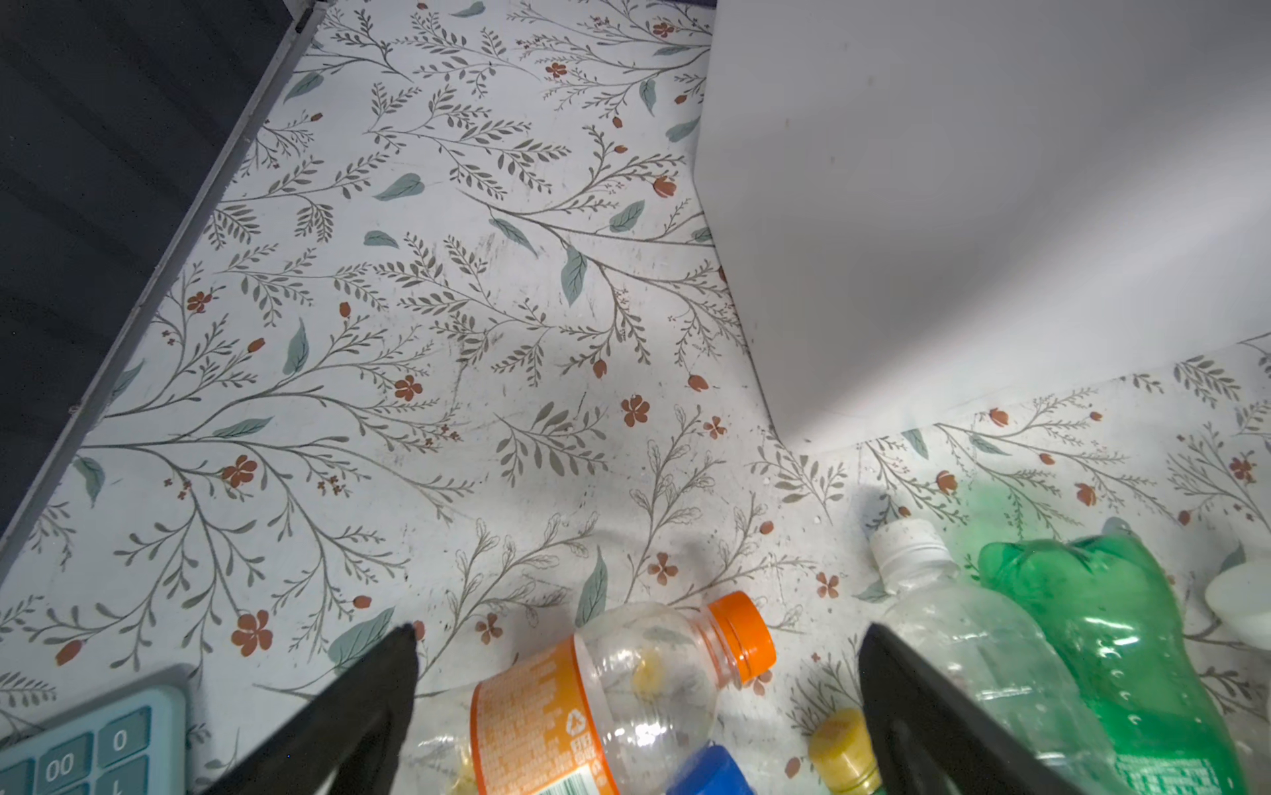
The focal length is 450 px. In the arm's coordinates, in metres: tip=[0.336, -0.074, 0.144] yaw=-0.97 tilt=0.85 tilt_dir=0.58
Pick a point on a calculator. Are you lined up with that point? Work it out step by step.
Calculator: at (116, 752)
Going straight down, the gripper lands at: (626, 628)
Gap right in the image ~ -0.206 m
Gap up in the image ~ -0.043 m
Image right, in the arm's axes = (cos(yaw), sin(yaw)) = (cos(-0.97), sin(-0.97)) = (0.565, -0.825)
Image up, in the arm's axes = (-sin(yaw), cos(yaw)) = (0.825, 0.565)
Move = gap right * image right + gap up * image up = -0.206 * (0.565, -0.825) + (-0.043) * (0.825, 0.565) = (-0.152, 0.146) m
Target = tip + move = (0.336, -0.074) + (-0.152, 0.146) = (0.184, 0.072) m
Length of the move = sqrt((-0.152)**2 + 0.146**2) = 0.211 m
Lined up (within 0.02 m)? 0.211 >= 0.02, so no
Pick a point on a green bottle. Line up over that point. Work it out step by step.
Green bottle: at (1092, 589)
Going straight down, the gripper lands at: (626, 628)
Gap right in the image ~ 0.189 m
Gap up in the image ~ 0.011 m
Image right, in the arm's axes = (cos(yaw), sin(yaw)) = (cos(-0.97), sin(-0.97)) = (0.565, -0.825)
Image up, in the arm's axes = (-sin(yaw), cos(yaw)) = (0.825, 0.565)
Move = gap right * image right + gap up * image up = 0.189 * (0.565, -0.825) + 0.011 * (0.825, 0.565) = (0.116, -0.150) m
Target = tip + move = (0.336, -0.074) + (0.116, -0.150) = (0.452, -0.224) m
Length of the move = sqrt(0.116**2 + (-0.150)**2) = 0.190 m
Already lined up (within 0.02 m)? 0.190 >= 0.02, so no
